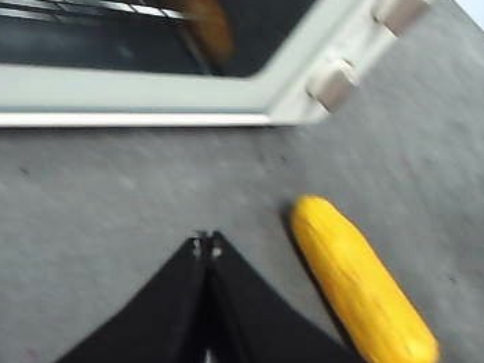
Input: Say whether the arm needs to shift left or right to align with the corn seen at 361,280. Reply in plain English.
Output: Pretty sure it's right.
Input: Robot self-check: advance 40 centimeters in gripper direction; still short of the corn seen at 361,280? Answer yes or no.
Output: no
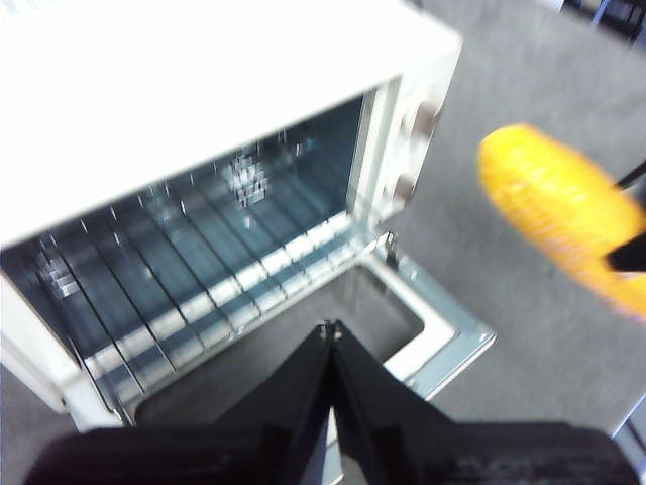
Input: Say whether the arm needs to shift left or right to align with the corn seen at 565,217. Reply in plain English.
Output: Pretty sure it's right.
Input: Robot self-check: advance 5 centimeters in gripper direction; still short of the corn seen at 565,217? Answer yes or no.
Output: yes
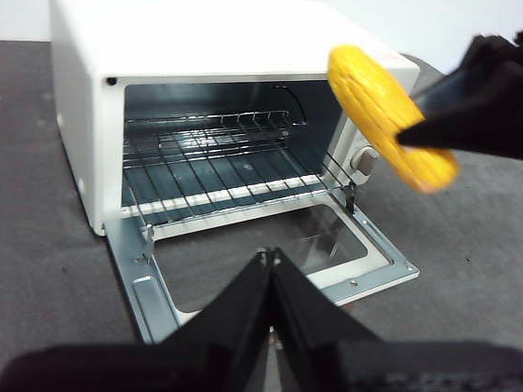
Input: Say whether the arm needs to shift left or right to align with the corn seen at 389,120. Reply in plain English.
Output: Pretty sure it's right.
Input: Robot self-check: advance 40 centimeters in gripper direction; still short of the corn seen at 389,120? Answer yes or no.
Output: no
